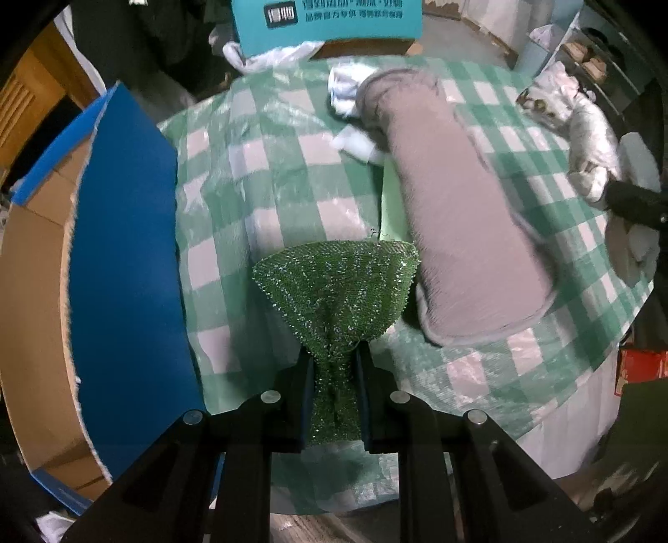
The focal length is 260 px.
Let me know the depth of point (501,310).
117 mm
How far is point (477,368) from me, looking through this camera?
160 mm
At what distance from the camera does point (442,281) appear?
121 mm
Would you say point (260,89) sits under 400 mm away from the camera?
yes
Say which is nearer to the lens: point (337,106) or point (354,288).
point (354,288)
